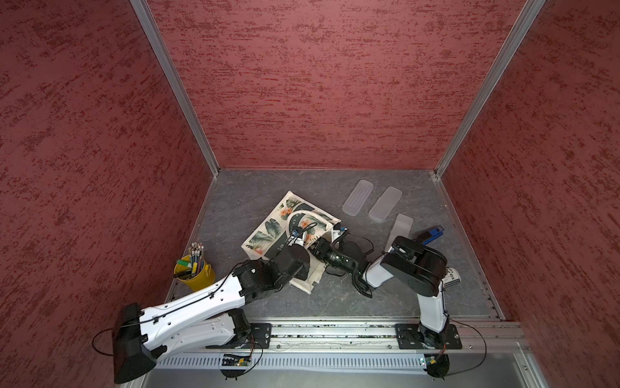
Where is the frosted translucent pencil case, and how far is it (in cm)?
(382, 208), 107.6 cm
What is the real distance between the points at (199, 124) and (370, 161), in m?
0.84
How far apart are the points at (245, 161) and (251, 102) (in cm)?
34.3
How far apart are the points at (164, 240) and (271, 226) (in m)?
0.39
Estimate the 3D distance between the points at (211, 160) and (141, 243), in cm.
55.1
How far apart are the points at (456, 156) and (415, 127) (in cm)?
27.5
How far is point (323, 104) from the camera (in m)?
0.96
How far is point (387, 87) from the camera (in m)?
0.91
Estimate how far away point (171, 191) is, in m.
0.90
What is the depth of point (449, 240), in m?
0.99
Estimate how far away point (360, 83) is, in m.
0.90
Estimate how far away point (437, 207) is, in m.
1.09
